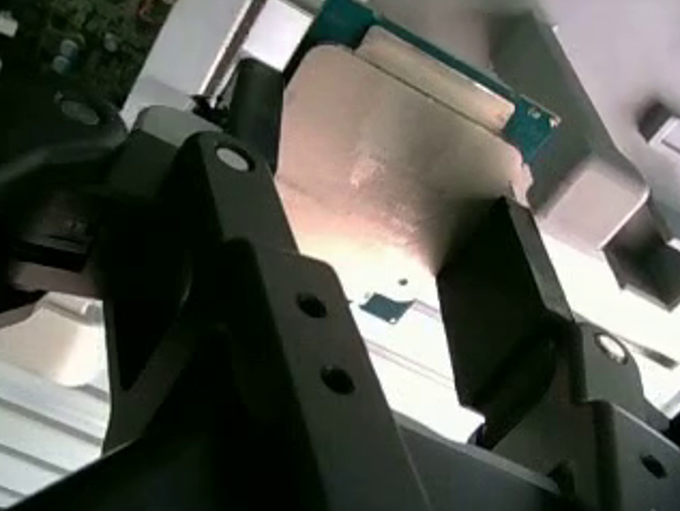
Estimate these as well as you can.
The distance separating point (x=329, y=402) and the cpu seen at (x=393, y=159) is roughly 7.6 centimeters.
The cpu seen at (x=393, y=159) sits 14.5 centimeters from the camera.
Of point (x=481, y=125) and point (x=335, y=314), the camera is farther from point (x=481, y=125).
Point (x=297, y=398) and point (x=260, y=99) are 7.1 centimeters apart.
